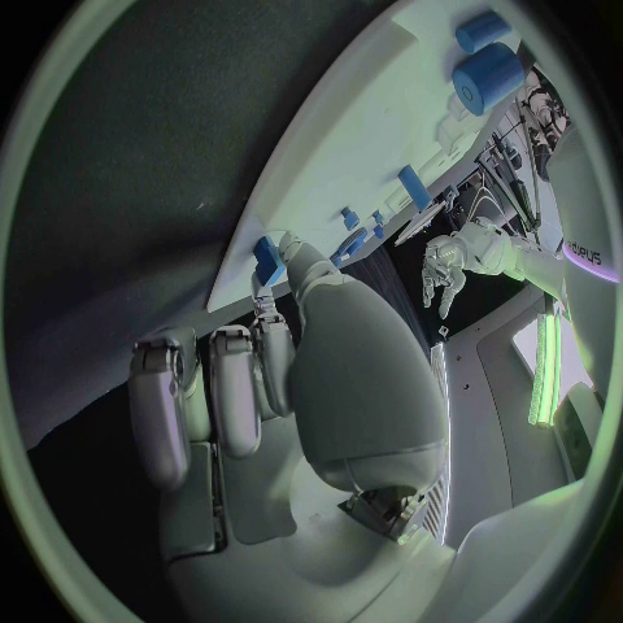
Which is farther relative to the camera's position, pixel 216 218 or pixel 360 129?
pixel 216 218

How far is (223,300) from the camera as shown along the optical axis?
173mm

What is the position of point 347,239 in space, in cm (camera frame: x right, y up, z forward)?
(6.8, 9.5, 27.6)

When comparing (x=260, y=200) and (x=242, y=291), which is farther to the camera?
(x=242, y=291)

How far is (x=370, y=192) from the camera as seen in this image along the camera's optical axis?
0.14m

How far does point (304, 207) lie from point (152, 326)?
0.490 feet

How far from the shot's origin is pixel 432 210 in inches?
49.59

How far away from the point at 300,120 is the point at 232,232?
0.239ft

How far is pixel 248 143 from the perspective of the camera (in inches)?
2.51

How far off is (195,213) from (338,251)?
260 mm

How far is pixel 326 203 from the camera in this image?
112 millimetres

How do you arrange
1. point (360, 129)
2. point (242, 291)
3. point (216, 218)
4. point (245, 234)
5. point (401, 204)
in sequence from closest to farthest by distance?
point (360, 129), point (216, 218), point (245, 234), point (242, 291), point (401, 204)

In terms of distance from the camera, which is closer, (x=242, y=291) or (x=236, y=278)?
(x=236, y=278)

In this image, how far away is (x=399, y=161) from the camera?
0.369 feet

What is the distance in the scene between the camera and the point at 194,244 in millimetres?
91

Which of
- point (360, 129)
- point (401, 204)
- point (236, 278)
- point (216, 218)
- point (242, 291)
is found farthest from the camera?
point (401, 204)

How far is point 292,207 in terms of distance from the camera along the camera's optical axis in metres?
0.09

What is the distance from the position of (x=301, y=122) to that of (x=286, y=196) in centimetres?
3.1

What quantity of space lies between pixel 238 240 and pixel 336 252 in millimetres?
225

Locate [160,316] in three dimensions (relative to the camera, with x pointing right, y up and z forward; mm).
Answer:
(-124, -3, 117)

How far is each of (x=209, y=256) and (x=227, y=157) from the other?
0.06m

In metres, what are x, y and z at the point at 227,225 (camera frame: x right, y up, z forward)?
(-0.050, 0.044, 0.100)

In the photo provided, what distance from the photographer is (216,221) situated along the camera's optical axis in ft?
0.30
